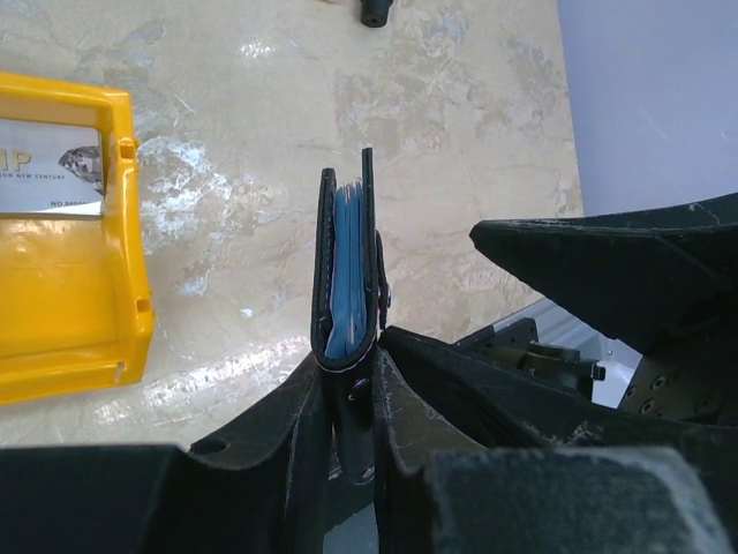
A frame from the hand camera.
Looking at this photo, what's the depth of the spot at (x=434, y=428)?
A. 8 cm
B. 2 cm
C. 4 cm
A.
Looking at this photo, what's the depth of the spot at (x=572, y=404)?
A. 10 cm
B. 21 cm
A.
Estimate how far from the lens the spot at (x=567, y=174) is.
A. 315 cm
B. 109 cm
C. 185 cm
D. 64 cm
D.
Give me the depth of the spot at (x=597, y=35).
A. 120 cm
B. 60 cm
B.
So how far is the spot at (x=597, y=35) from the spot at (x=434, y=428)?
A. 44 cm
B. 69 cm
B.
